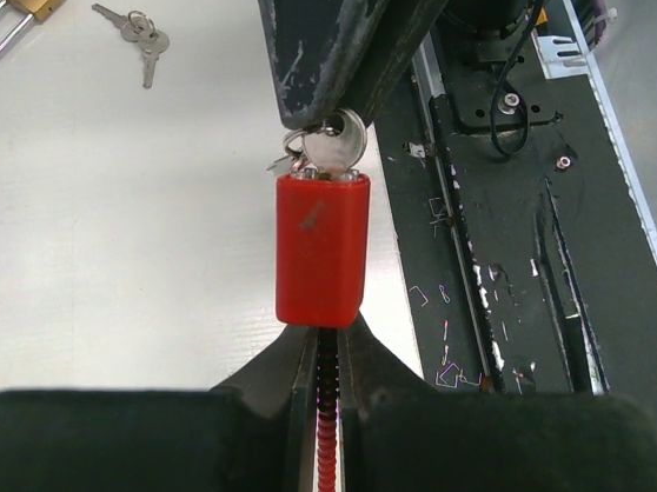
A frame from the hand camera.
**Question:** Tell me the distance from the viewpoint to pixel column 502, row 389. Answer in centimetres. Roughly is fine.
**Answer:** about 26 centimetres

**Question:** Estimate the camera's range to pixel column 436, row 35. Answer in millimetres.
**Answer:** about 320 millimetres

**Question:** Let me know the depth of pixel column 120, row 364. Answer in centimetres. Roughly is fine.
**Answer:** about 25 centimetres

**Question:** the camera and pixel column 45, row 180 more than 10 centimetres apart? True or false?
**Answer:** true

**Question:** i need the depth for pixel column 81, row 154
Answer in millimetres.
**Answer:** about 285 millimetres

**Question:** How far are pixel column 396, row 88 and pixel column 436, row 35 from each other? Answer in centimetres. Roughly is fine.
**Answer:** about 4 centimetres

